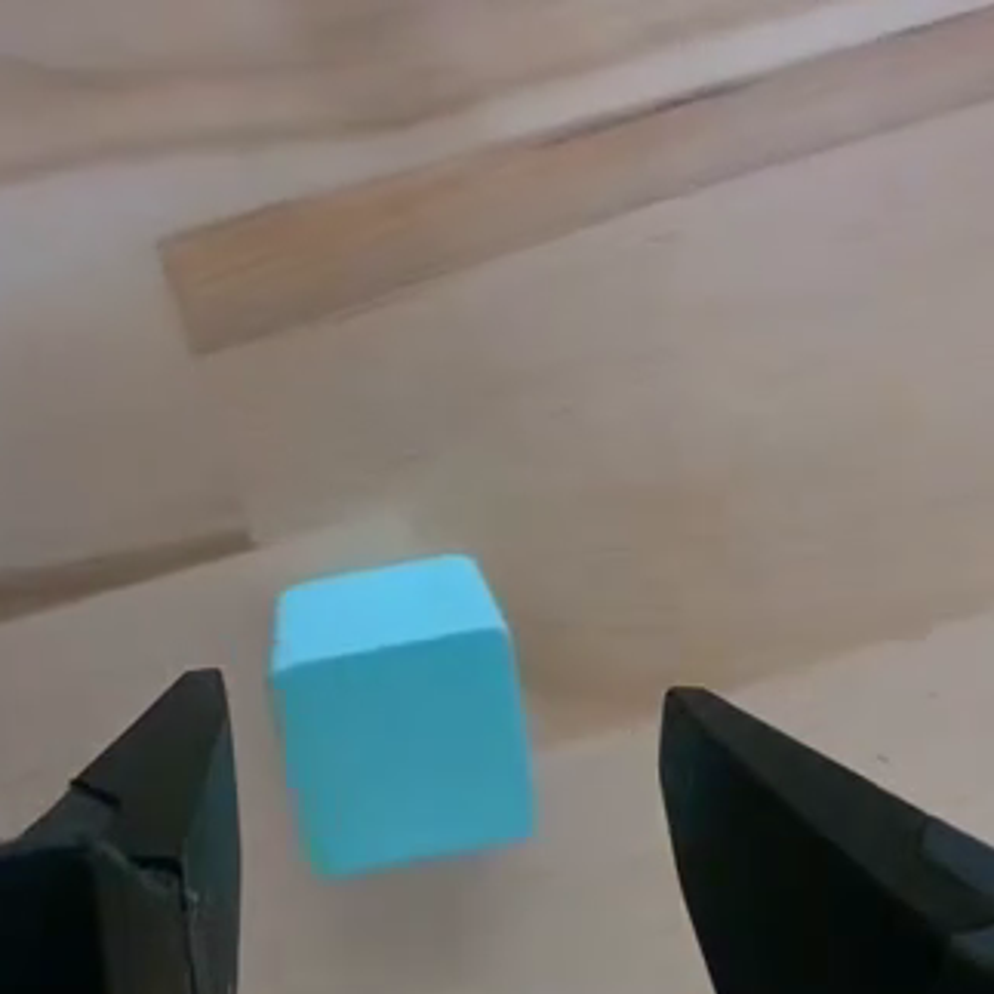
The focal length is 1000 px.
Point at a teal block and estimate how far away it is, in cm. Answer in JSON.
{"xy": [395, 690], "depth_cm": 11.9}
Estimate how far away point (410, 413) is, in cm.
14.3
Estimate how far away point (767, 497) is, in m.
0.153
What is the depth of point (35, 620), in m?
0.145
